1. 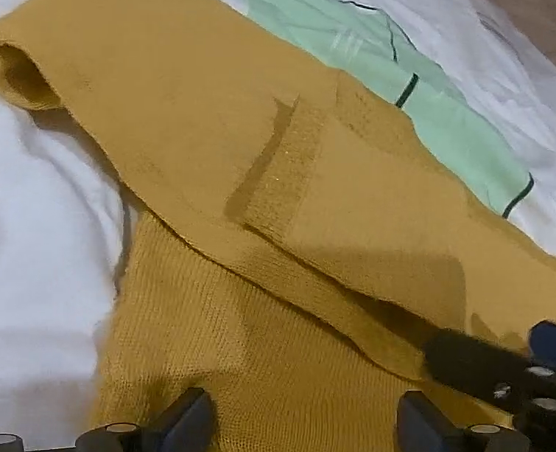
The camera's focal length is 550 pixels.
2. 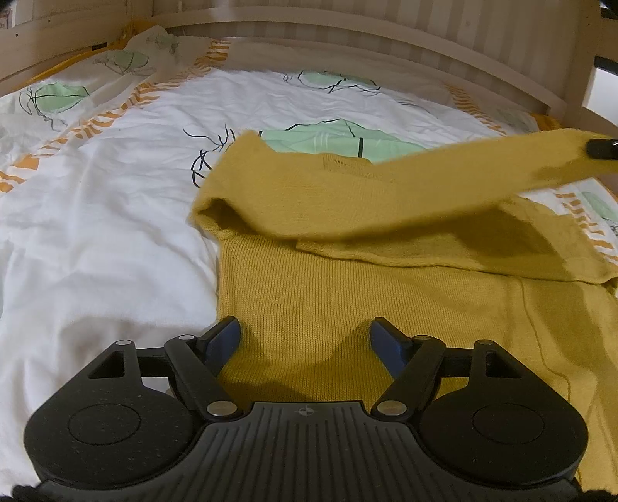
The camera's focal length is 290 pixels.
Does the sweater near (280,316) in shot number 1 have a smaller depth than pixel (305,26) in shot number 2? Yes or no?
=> yes
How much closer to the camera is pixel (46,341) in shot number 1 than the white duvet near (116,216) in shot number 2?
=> 5.2 cm
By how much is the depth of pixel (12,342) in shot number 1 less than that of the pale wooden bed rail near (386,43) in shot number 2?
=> 69.6 cm
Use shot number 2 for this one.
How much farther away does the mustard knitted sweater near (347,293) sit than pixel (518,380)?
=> 9.4 cm
